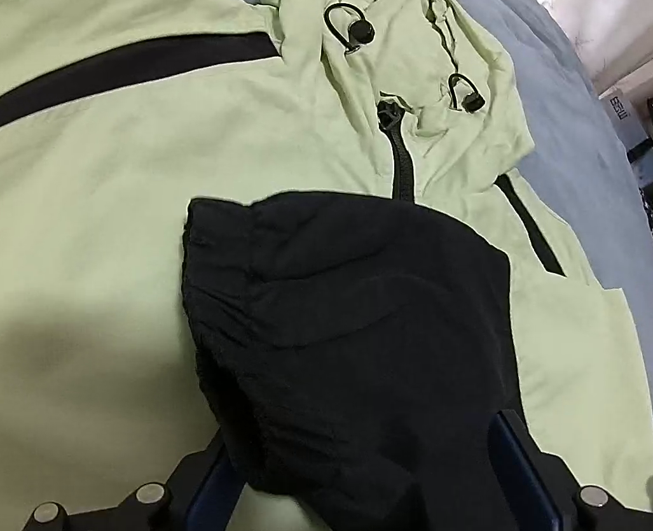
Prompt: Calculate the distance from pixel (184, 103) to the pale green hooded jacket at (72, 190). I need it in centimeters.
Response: 6.1cm

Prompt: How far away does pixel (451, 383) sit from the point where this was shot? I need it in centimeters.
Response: 14.9cm

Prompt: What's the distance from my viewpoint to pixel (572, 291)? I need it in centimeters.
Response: 27.1cm

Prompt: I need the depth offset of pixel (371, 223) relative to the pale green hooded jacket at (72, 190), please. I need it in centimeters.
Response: 4.4cm

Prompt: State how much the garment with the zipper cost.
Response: The photo can't show what the garment cost, so I can't tell.

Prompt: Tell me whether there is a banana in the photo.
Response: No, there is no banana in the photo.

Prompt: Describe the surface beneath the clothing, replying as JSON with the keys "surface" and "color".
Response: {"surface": "fabric, like a sheet or bedspread", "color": "blue-grey"}

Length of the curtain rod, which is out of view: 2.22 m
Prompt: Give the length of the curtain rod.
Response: The curtain rod is 2.22 m long.

